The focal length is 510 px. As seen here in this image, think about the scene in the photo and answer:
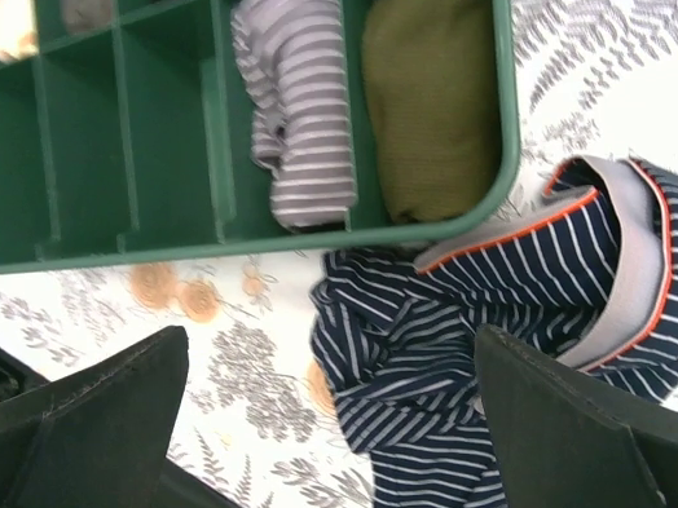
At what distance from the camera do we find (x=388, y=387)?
0.222 m

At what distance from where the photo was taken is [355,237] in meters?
0.188

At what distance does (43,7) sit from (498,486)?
1.133 feet

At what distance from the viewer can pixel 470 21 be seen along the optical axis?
0.194 metres

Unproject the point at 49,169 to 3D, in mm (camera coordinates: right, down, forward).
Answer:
(-157, -46, 275)

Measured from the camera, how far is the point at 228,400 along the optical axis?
319 millimetres

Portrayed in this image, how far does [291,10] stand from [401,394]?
0.552ft

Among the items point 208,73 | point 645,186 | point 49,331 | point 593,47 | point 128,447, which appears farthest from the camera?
point 49,331

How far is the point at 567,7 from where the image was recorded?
0.763 ft

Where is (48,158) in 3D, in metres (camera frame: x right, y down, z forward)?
(-0.157, -0.052, 0.274)

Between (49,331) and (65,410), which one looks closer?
(65,410)

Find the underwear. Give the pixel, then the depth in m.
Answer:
(430, 369), 0.221 m

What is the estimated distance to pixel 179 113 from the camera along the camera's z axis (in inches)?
11.18

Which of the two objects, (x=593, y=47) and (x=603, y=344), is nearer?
(x=603, y=344)

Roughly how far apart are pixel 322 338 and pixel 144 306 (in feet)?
0.515

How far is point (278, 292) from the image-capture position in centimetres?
30.0

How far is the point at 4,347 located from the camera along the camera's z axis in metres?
0.407

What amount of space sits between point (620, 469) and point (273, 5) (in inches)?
8.22
